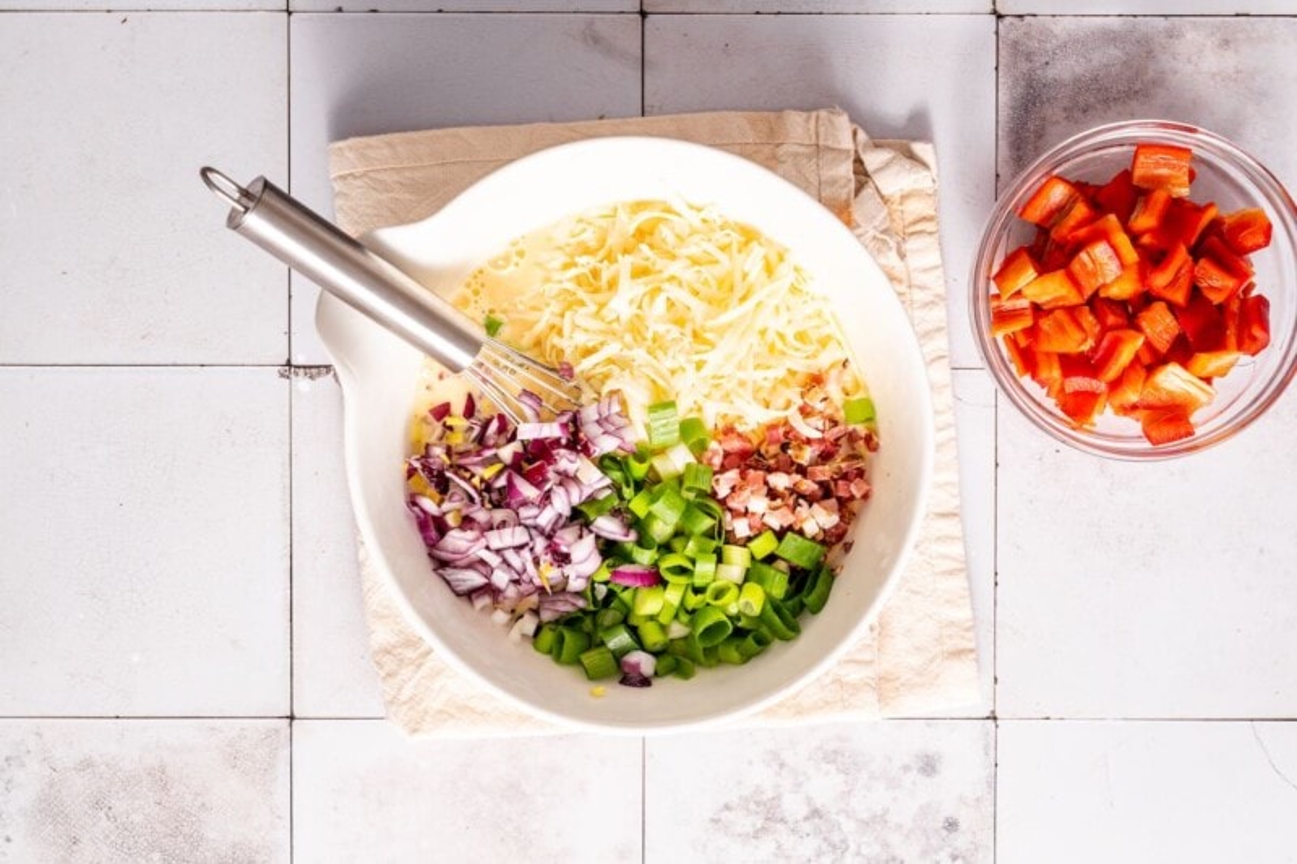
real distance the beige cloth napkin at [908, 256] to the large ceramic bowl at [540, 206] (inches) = 7
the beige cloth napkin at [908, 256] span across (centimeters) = 30
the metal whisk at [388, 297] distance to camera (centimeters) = 64
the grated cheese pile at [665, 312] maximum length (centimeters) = 16
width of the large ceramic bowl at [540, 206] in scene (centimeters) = 24
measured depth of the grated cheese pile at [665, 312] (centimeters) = 71
